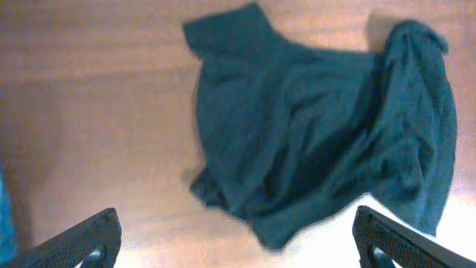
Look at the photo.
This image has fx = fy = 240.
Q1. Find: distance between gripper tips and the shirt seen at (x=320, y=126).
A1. From the fingertips, the distance to the shirt seen at (x=320, y=126) comes to 335 millimeters.

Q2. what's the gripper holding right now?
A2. it doesn't look like it's holding anything, its jaws are apart with nothing between them.

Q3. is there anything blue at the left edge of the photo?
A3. yes, there is

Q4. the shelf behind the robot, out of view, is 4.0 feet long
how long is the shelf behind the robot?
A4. 4.0 feet

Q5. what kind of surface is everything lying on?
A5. it's a brown, wood-looking surface with light glare on it.

